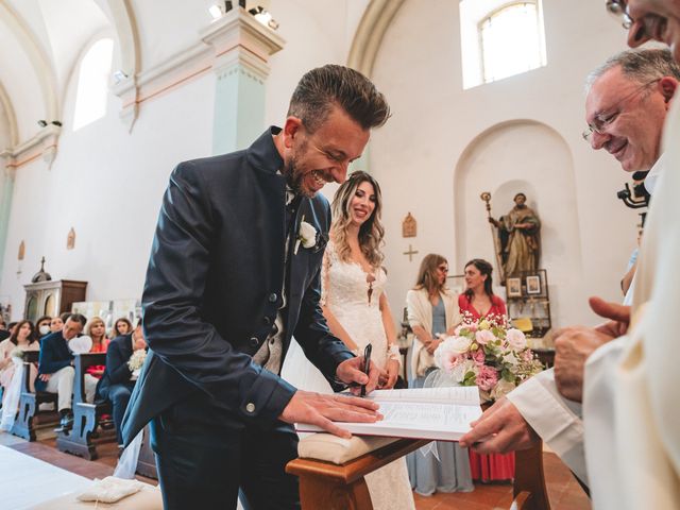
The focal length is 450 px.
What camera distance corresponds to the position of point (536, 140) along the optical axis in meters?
7.27

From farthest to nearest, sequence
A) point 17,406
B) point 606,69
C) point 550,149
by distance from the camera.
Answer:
point 550,149, point 17,406, point 606,69

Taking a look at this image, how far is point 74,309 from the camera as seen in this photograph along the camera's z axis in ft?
28.9

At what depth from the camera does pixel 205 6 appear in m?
6.91

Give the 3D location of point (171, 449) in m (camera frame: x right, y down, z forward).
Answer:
(-0.43, 0.50, 1.16)

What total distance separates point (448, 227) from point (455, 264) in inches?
24.3

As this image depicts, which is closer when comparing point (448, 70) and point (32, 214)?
point (448, 70)

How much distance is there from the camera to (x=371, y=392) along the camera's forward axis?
1.42m

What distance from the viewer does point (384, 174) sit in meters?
8.39

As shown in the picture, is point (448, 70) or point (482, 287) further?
point (448, 70)

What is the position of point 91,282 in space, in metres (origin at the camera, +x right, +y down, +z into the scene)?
(-4.73, 0.52, 8.60)

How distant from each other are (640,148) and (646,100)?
0.18 m

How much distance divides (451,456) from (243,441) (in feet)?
9.10

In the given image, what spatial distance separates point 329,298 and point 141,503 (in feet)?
4.63

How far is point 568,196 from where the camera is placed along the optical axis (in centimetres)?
689

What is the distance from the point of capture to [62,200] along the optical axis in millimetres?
10148

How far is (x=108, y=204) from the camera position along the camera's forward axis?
834cm

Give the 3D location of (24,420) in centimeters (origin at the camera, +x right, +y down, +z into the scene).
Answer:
(-396, 208, 566)

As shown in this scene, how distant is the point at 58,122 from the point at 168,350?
1223 cm

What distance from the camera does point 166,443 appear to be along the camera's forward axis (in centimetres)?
117

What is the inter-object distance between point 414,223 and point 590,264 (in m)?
2.77

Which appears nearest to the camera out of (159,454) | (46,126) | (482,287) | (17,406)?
(159,454)

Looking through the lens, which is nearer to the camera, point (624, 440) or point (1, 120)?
point (624, 440)
